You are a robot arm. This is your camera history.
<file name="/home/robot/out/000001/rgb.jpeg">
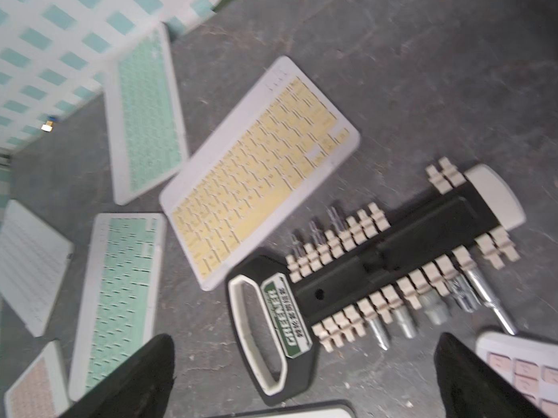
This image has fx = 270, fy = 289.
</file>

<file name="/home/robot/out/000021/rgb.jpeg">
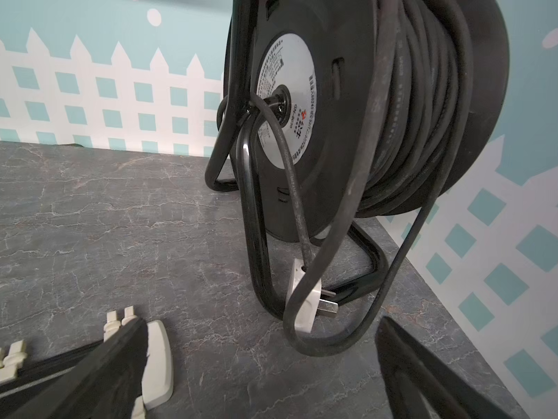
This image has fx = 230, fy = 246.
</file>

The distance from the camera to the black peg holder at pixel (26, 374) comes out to 14.2 cm.
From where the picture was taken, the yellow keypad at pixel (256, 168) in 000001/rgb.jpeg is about 32.4 cm away.
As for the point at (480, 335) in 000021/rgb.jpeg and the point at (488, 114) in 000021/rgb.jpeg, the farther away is the point at (480, 335) in 000021/rgb.jpeg.
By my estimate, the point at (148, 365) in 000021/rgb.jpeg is 16.2 cm from the camera.
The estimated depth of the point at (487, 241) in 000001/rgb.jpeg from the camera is 20.0 cm.
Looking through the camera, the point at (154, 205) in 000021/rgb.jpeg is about 31.8 cm away.
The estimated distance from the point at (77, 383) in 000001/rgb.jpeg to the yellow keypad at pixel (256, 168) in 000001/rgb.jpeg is 39.3 cm.
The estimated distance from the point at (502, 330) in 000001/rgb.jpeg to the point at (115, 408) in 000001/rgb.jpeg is 25.3 cm.
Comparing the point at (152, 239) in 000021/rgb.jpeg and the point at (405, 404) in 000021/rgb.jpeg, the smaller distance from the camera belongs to the point at (405, 404) in 000021/rgb.jpeg.
